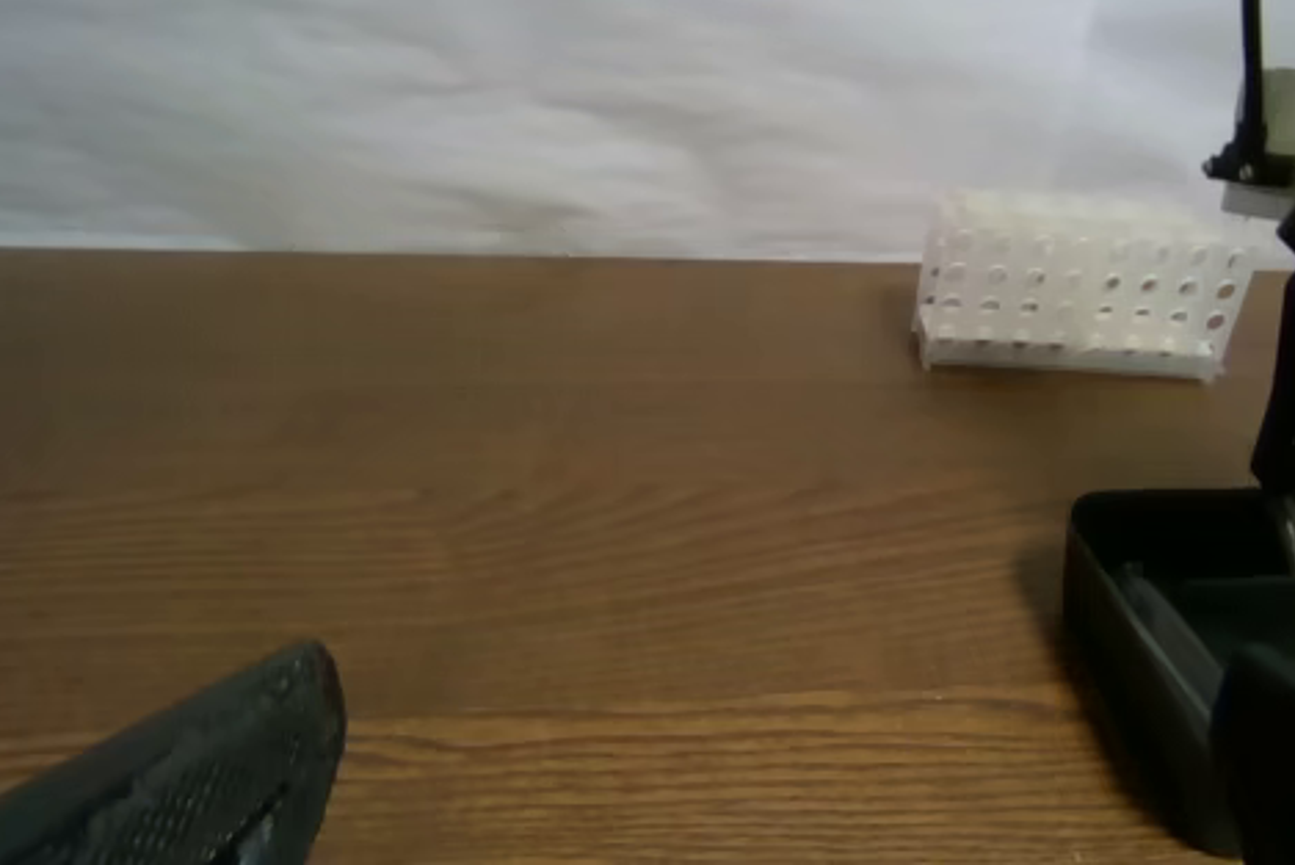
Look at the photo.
Sorting the image centre and the tray located at 1161,659 by x descending, which comes first, the centre or the object?
=> the object
If the goal is to get the rack located at 1086,288 nearer the photo's vertical midline, should I tap its left or right side?
=> right
